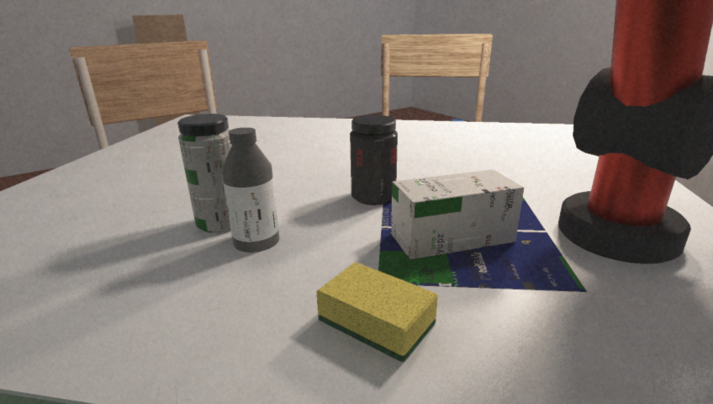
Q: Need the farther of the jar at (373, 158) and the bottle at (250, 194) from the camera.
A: That would be the jar.
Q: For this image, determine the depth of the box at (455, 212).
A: About 47.9 cm from the camera.
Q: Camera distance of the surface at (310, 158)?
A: Estimated at 83.3 cm.
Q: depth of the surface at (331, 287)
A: 38.7 cm.
